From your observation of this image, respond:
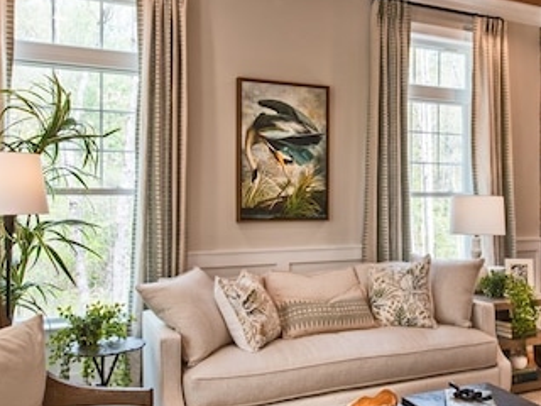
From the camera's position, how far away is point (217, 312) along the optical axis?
348 cm

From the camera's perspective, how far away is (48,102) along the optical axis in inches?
155

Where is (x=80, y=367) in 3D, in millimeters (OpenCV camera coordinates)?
(-1105, 977, 3958)

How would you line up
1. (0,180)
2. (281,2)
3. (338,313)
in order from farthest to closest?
(281,2), (338,313), (0,180)

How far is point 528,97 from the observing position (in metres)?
5.13

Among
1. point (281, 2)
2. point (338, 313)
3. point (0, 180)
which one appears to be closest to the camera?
point (0, 180)

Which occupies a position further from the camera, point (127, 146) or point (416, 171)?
point (416, 171)

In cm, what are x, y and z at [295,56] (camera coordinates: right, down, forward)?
(18, -105, 440)

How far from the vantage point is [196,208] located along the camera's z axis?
13.8 ft

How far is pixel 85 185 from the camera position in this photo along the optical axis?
12.5ft

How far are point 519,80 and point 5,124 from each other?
155 inches

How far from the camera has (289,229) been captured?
14.5 ft

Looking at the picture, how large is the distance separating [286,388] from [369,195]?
1.76 metres

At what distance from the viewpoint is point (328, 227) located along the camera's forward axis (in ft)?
14.8

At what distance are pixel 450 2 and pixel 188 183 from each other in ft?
8.37

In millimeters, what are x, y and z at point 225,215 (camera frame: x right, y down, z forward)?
(-284, 81, 4256)

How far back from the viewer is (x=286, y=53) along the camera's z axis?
4.38 meters

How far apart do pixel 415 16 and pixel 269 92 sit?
1.41 m

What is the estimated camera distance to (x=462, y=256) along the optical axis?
5.03 metres

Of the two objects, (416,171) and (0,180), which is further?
(416,171)

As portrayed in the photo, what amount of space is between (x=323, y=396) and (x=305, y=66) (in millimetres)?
2305

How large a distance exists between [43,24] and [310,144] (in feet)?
5.99

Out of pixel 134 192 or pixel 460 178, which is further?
pixel 460 178
